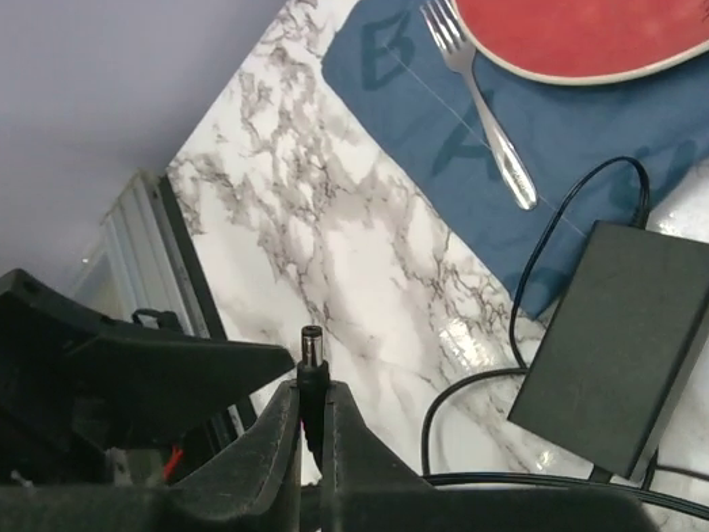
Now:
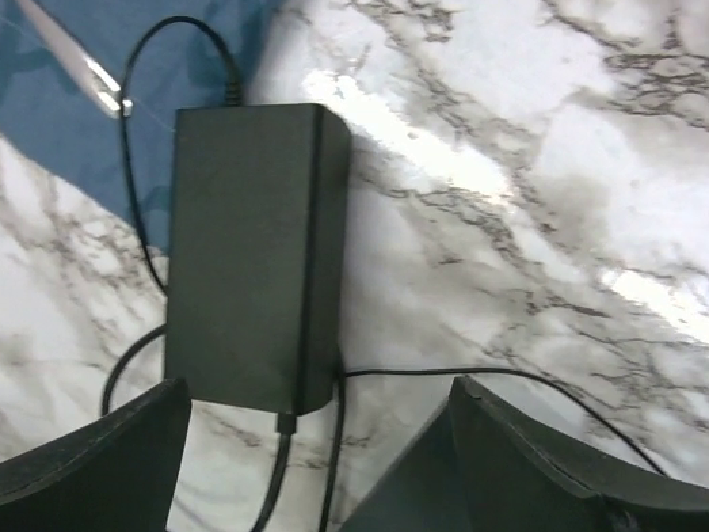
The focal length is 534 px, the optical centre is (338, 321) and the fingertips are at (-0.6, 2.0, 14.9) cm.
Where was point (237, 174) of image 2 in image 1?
[635, 281]
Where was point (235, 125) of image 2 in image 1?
[646, 245]
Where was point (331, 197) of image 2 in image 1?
out of view
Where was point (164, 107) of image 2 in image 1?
[576, 213]
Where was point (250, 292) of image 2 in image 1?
[613, 370]
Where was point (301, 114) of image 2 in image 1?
out of view
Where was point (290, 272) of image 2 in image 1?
[656, 367]
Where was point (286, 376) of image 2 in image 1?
[628, 445]
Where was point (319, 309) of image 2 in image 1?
[666, 404]
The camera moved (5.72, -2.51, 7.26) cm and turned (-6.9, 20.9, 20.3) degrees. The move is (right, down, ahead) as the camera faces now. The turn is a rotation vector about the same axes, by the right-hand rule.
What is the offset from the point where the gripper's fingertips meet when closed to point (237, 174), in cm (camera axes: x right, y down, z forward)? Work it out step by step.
In image 1: (635, 281)
Lens distortion: small
Corrected for the turn = (635, 281) rotated by (6.9, -20.9, -20.3) degrees = (383, 164)
Parallax in x = 383 - 237 = 146 px
Pixels from centre = 383 - 338 = 45 px
Depth = (focal length * move right - pixels from centre * move ahead) / parallax = (534 * 5.72 - 45 * 7.26) / 146 = (3054.48 - 326.7) / 146 = 2727.78 / 146 = 18.7 cm
Right of the camera = (x - centre x) * depth / focal length = (237 - 338) * 18.7 / 534 = -3.5 cm
Down from the camera = (y - centre y) * depth / focal length = (174 - 321) * 18.7 / 534 = -5.1 cm
From the fingertips = (right, down, depth) - fingertips = (-3.5, -5.1, 18.7) - (-0.6, 2.0, 14.9) = (-2.9, -7.1, 3.8) cm
Between the fingers? no
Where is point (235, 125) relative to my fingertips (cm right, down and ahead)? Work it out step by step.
In image 1: (646, 245)
Lens distortion: small
Corrected for the turn = (646, 245) rotated by (6.9, -20.9, -20.3) degrees = (382, 129)
Parallax in x = 382 - 235 = 147 px
Pixels from centre = 382 - 338 = 44 px
Depth = (focal length * move right - pixels from centre * move ahead) / parallax = (534 * 5.72 - 44 * 7.26) / 147 = (3054.48 - 319.44) / 147 = 2735.04 / 147 = 18.6 cm
Right of the camera = (x - centre x) * depth / focal length = (235 - 338) * 18.6 / 534 = -3.6 cm
Down from the camera = (y - centre y) * depth / focal length = (125 - 321) * 18.6 / 534 = -6.8 cm
From the fingertips = (right, down, depth) - fingertips = (-3.6, -6.8, 18.6) - (-0.6, 2.0, 14.9) = (-3.0, -8.8, 3.7) cm
Between the fingers? no
